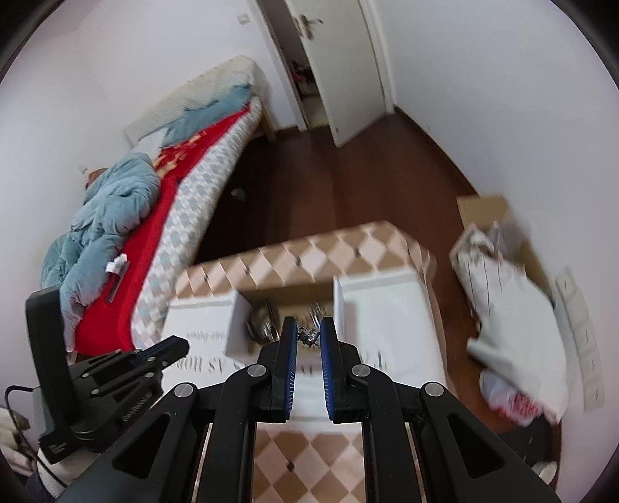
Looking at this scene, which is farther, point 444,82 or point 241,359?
point 444,82

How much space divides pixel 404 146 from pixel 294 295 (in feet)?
5.076

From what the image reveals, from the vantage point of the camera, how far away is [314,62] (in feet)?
3.669

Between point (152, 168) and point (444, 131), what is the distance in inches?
65.25

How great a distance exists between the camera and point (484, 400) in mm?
516

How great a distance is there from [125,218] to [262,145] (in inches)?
67.21

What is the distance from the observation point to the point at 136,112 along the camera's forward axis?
1630mm

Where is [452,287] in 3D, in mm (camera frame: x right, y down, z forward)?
(556, 95, 794)

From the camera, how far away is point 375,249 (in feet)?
1.512

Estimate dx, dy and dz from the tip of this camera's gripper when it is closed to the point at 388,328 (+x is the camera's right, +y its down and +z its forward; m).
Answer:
(0.130, 0.069, 0.233)

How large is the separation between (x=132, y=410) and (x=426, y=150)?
1787 mm

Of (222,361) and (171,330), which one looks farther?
(171,330)

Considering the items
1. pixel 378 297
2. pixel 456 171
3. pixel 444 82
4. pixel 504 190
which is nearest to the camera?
pixel 378 297

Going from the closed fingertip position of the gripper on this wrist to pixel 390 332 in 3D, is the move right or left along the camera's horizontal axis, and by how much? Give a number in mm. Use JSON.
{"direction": "right", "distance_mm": 131}

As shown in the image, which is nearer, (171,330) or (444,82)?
(171,330)

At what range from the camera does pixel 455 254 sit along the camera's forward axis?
69.5 centimetres

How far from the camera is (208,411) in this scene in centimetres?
6.0

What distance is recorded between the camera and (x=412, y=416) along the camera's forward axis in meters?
0.060

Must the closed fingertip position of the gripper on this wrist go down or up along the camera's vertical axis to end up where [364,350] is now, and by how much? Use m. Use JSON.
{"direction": "down", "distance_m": 0.102}

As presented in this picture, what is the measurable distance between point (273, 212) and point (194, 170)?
548mm

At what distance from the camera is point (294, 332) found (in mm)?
108

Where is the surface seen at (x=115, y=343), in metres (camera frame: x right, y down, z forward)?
(-0.555, 0.231, 0.494)

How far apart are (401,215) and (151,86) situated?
8.233ft

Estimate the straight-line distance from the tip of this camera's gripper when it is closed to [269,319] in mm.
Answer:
320

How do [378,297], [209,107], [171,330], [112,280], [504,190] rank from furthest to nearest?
[209,107]
[504,190]
[112,280]
[171,330]
[378,297]

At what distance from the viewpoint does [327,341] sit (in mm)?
99

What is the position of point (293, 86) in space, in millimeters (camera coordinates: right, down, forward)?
(-133, -1605, 1732)
